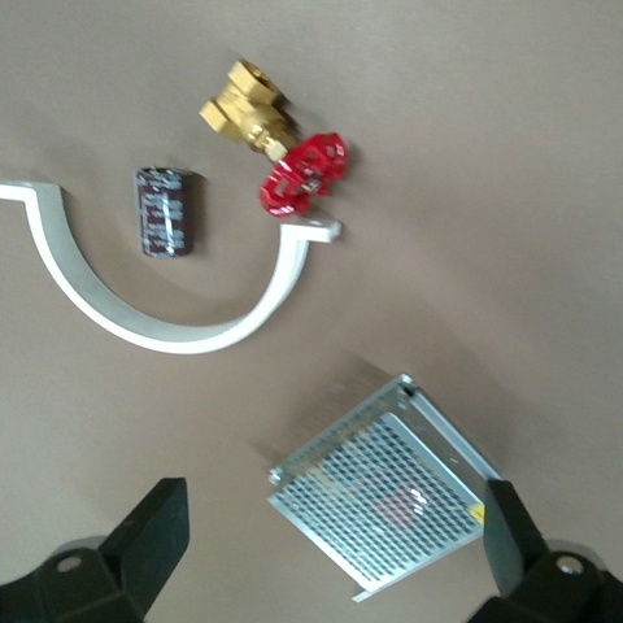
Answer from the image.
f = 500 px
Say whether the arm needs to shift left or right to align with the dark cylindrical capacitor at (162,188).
I'd say left.
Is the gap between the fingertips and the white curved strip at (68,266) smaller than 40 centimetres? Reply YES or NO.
YES
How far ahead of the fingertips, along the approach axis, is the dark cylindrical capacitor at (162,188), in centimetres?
Around 11.4 centimetres to go.
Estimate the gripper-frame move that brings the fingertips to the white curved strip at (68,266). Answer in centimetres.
In the end effector's own frame, reaching the white curved strip at (68,266) takes a move of 17.3 centimetres left, 8.0 centimetres up and 14.8 centimetres forward.
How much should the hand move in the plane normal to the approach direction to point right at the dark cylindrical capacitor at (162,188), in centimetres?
The gripper should go 9.9 centimetres left and 12.1 centimetres up.
